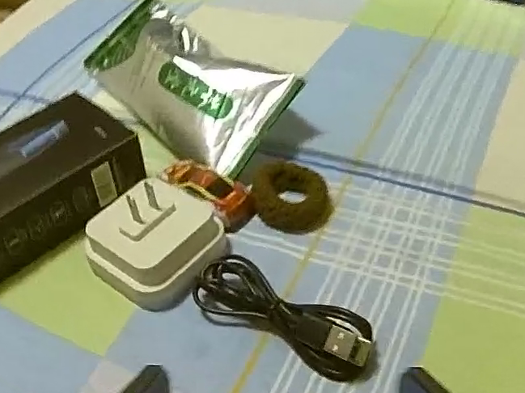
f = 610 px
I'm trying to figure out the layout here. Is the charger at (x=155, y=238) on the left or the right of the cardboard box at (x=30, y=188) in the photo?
right

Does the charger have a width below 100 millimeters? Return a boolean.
True

